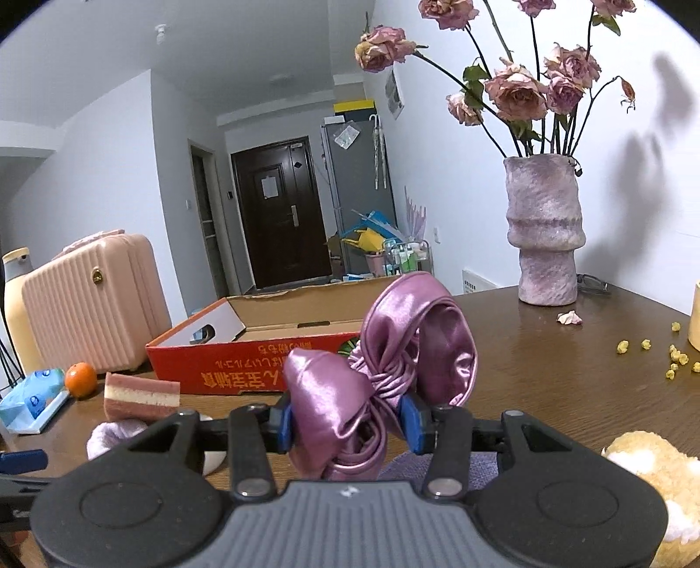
### Which is the far one, the long red cardboard box at (x=262, y=349) or the point at (x=424, y=380)?
The long red cardboard box at (x=262, y=349)

### I'd like the distance from the camera to the shiny mauve satin bow scrunchie at (x=376, y=375). Answer in m.
0.124 metres

### Compute the depth of the brown wooden tabletop at (x=546, y=372) in camera coordinates. Answer in m.
0.297 metres

### is the point at (x=379, y=406) nearer to camera compared to the point at (x=494, y=252)
(Y/N)
Y

### how far away is the long red cardboard box at (x=262, y=349) from the shiny mauve satin bow scrunchie at (x=376, y=375)
Answer in m.
0.230 metres

### Estimate the true distance between the brown wooden tabletop at (x=546, y=372) and the point at (x=501, y=155). Answer in m.
0.866 metres

### i need the depth for the point at (x=517, y=210)
Answer in m.
0.443 metres

